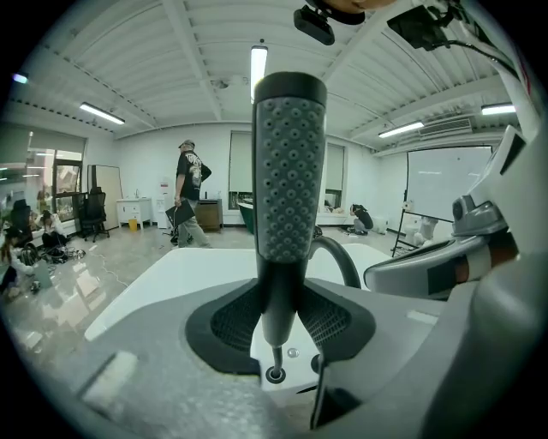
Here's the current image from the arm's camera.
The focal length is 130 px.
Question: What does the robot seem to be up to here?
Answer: Handling a tool by its grip

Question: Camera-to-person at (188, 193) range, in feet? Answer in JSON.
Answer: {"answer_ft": 4.5}

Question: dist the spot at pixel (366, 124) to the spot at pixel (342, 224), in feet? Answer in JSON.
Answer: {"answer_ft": 9.3}

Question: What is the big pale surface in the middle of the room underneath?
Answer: The white tabletop is beneath the gripper and the dark textured handle.

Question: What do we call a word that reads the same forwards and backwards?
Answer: A word that reads the same in both directions is called a palindrome.

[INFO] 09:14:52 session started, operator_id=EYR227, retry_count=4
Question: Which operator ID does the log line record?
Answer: EYR227

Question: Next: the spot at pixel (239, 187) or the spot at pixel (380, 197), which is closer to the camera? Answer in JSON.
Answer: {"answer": "spot at pixel (239, 187)"}

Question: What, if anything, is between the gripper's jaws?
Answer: A dark-topped grey handle with a dimpled grip

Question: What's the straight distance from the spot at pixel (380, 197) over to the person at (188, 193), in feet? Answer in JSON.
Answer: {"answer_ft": 17.4}

